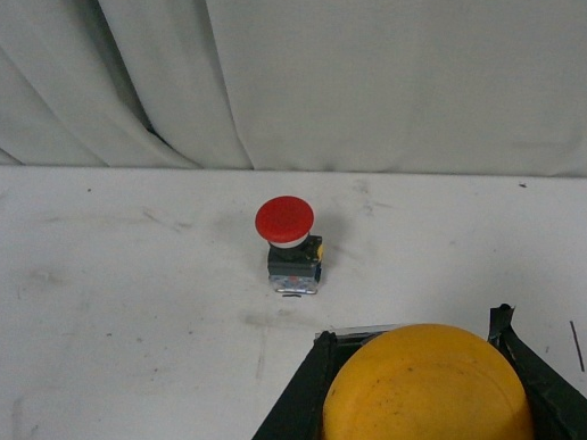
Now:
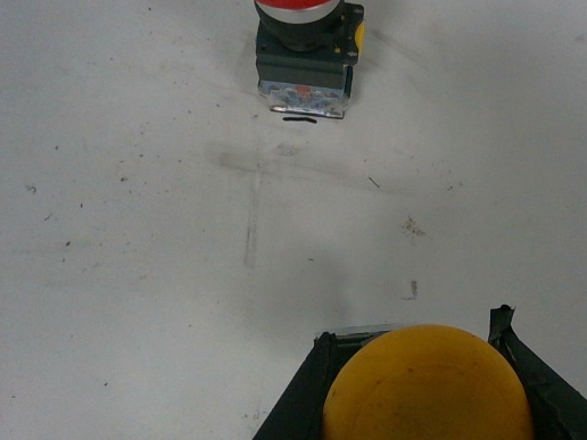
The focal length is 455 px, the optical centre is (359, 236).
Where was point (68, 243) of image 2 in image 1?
[156, 370]
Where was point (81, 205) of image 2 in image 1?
[165, 347]
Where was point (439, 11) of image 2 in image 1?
[371, 234]
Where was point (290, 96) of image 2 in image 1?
[286, 282]
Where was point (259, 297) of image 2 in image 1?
[264, 396]
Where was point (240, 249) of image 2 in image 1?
[254, 369]
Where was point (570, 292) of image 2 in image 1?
hidden
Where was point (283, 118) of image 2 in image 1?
[282, 295]
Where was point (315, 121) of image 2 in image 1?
[300, 296]
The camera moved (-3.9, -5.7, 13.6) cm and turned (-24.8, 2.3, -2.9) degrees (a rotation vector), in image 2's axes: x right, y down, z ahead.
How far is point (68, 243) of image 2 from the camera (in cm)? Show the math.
Match in image 1: (156, 370)
Lens distortion: small
With the camera's turn undone = (156, 370) rotated by (24.8, -2.3, 2.9) degrees = (138, 159)
Shift in y = 159 - 243 = -84 px
Pixels from centre = 159 - 236 = -77 px
Depth = (focal length * move down - pixels from centre * move ahead) / shift = (455 * (-5.7) - (-77) * 13.6) / (-84) = (-2593.5 - (-1047.2)) / (-84) = -1546.3 / (-84) = 18.4 cm
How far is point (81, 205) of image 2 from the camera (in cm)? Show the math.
Match in image 1: (165, 347)
Lens distortion: small
With the camera's turn undone = (165, 347) rotated by (24.8, -2.3, 2.9) degrees = (144, 136)
Shift in y = 136 - 205 = -69 px
Pixels from centre = 136 - 236 = -100 px
Depth = (focal length * move down - pixels from centre * move ahead) / shift = (455 * (-5.7) - (-100) * 13.6) / (-69) = (-2593.5 - (-1360)) / (-69) = -1233.5 / (-69) = 17.9 cm
